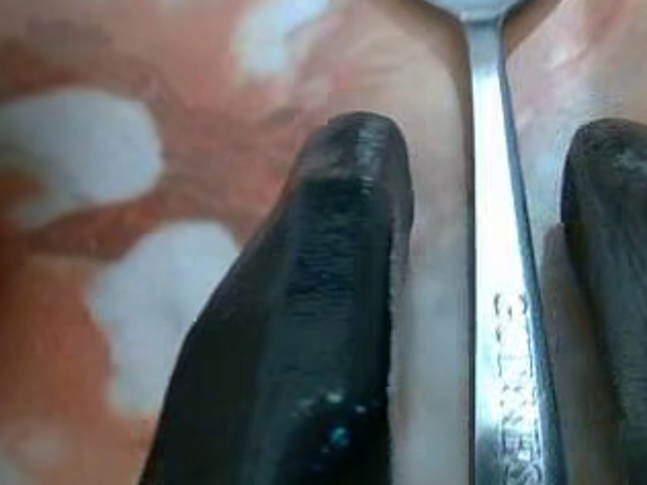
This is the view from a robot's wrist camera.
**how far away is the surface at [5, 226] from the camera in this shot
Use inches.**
4.3

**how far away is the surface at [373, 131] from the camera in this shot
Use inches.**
3.7

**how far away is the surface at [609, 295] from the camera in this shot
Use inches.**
3.3

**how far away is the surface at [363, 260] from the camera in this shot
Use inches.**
2.7

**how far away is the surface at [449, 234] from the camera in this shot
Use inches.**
4.3

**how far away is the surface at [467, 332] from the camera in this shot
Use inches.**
3.9

